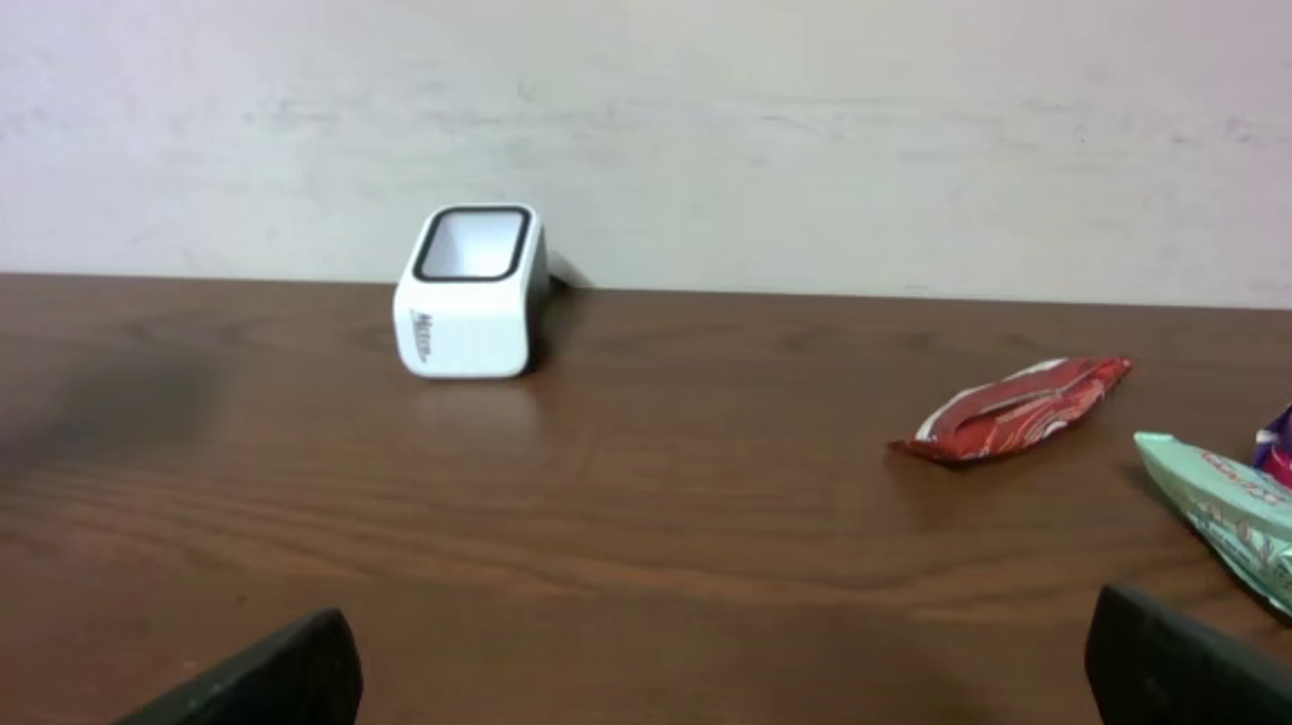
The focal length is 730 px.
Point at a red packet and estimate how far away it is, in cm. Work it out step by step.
Position in the image: (1009, 413)
Opposite edges: (1002, 379), (1026, 446)
Apparent span = √((1026 - 1002)² + (446 - 379)²) = 71 px
Physical span ≈ 4.1 cm
Depth = focal length × physical span / apparent span = 730 × 4.1 / 71 = 42.2 cm
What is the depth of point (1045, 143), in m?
0.534
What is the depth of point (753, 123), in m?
0.545
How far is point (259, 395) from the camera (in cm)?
47.6
